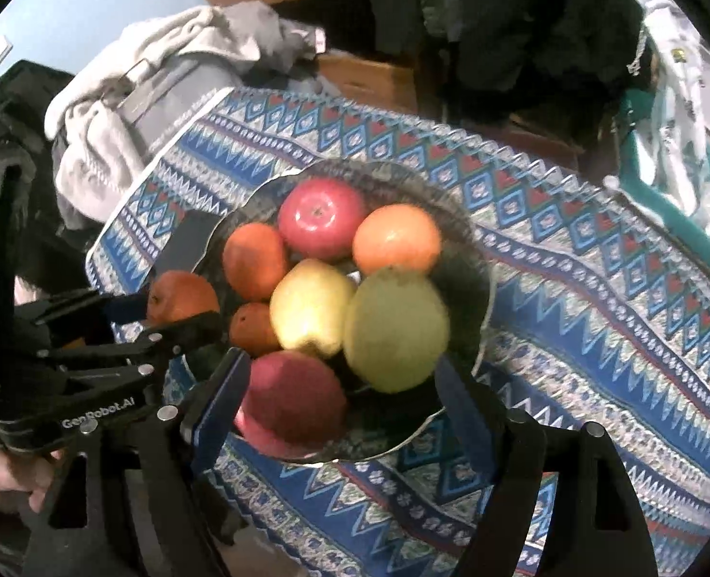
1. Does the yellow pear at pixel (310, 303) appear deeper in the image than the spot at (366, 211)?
no
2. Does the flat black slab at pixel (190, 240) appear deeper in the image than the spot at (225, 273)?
yes
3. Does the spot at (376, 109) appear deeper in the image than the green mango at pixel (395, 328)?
yes
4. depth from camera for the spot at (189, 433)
The spot at (189, 433) sits about 6.4 cm away.
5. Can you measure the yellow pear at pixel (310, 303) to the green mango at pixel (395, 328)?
That's roughly 6.1 cm.
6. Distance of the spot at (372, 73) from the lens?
61.9 cm, roughly.
